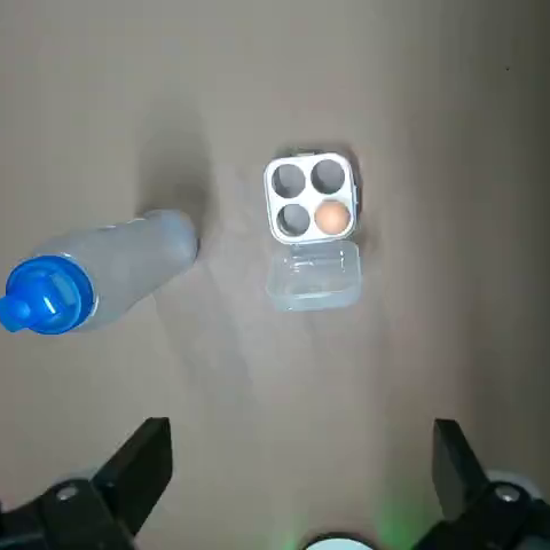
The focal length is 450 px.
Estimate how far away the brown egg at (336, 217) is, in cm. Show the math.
Physical size ~ 4.0 cm
Endpoints: (315, 217), (350, 217)
Size in pixels = 350 - 315 = 35 px
Distance = focal length * physical size / size in pixels = 450 * 4.0 / 35 = 51.4 cm
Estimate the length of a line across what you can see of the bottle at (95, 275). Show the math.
Physical size ~ 8.5 cm
Endpoints: (81, 231), (111, 320)
Size in pixels = sqrt((111 - 81)**2 + (320 - 231)**2) = 94 px
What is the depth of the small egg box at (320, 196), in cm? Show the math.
Physical size ~ 10.5 cm
Endpoints: (267, 203), (356, 192)
Size in pixels = sqrt((356 - 267)**2 + (203 - 192)**2) = 90 px
Distance = focal length * physical size / size in pixels = 450 * 10.5 / 90 = 52.5 cm
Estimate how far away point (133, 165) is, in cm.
55.1
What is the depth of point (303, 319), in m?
0.595
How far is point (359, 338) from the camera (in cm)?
59.9
